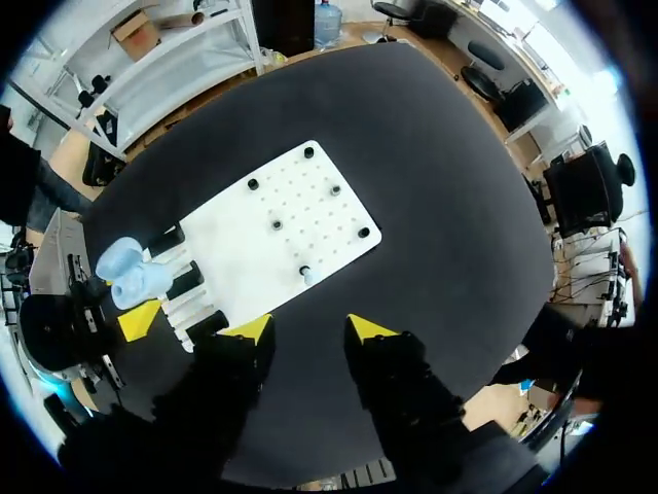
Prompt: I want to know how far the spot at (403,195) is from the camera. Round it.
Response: 27 centimetres.

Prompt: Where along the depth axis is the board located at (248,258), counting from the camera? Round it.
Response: 25 centimetres.

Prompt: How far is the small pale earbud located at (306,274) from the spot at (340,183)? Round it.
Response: 12 centimetres.

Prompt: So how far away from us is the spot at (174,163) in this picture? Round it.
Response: 27 centimetres.

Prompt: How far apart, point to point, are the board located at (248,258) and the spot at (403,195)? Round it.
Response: 21 centimetres.

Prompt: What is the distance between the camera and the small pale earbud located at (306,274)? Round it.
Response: 22 centimetres.

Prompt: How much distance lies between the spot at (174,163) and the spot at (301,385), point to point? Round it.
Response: 36 centimetres.

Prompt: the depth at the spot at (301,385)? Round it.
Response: 23 centimetres.

